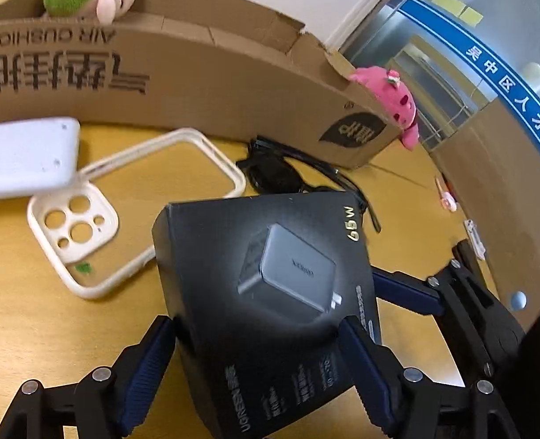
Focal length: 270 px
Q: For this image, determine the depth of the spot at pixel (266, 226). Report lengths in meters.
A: 0.11 m from the camera.
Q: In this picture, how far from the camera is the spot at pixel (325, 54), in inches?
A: 15 in.
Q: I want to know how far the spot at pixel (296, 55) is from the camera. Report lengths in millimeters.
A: About 468 mm from the camera.
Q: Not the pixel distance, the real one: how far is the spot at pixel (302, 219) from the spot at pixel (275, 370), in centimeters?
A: About 7 cm.
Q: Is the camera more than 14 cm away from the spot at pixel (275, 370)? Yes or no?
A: No.
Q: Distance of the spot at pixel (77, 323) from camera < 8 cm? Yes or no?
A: No.
